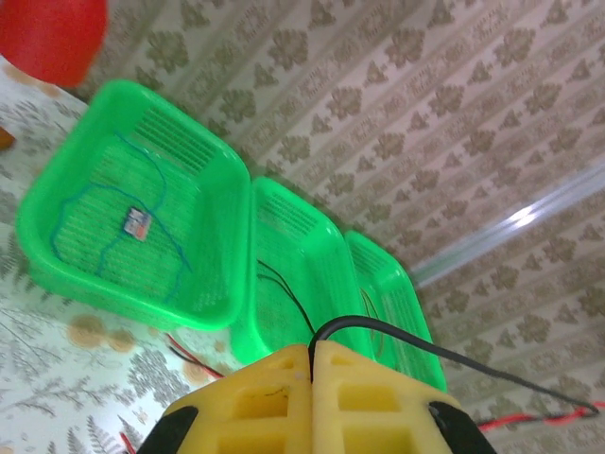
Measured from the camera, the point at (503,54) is 64 centimetres away.
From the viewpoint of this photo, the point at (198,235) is 62 centimetres away.
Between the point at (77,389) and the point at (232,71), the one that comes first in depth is the point at (77,389).
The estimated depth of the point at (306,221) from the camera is 80 centimetres.
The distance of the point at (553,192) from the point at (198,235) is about 84 centimetres.
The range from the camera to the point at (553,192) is 89 centimetres.
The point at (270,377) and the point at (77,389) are 41 centimetres apart.
